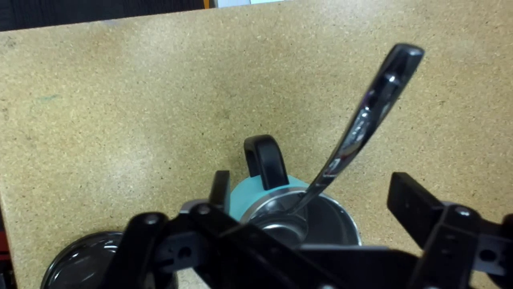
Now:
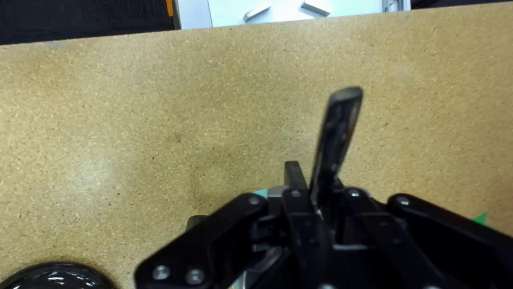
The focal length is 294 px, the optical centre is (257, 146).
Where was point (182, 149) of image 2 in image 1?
[231, 126]
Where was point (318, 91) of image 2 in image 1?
[369, 67]
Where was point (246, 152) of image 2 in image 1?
[294, 130]
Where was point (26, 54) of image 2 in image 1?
[87, 33]
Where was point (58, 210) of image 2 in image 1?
[115, 182]
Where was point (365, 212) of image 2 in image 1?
on the gripper
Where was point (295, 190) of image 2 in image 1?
on the gripper
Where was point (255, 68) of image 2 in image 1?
[303, 43]
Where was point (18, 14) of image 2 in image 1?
[68, 16]
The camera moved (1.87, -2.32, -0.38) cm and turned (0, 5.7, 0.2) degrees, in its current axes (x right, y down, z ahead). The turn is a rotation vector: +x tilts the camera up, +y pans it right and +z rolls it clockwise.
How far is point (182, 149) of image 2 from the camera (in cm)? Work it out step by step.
In image 1: (231, 126)
Lens distortion: small
With the camera's turn undone = (231, 126) rotated by (0, -5.7, -0.2) degrees = (201, 126)
Disparity in y = 126 - 149 = -23 px
Pixels from centre = 126 - 146 = -20 px
Depth = (focal length × move down - pixels from centre × move ahead) / disparity = (294 × (-2.32) - (-20) × (-0.38)) / (-23) = (-682.08 - 7.6) / (-23) = -689.68 / (-23) = 30.0 cm
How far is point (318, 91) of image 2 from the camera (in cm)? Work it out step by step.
In image 1: (369, 67)
Lens distortion: small
With the camera's turn undone = (369, 67) rotated by (0, -5.7, -0.2) degrees = (336, 69)
Disparity in y = 69 - 91 = -22 px
Pixels from centre = 69 - 146 = -77 px
Depth = (focal length × move down - pixels from centre × move ahead) / disparity = (294 × (-2.32) - (-77) × (-0.38)) / (-22) = (-682.08 - 29.26) / (-22) = -711.34 / (-22) = 32.3 cm
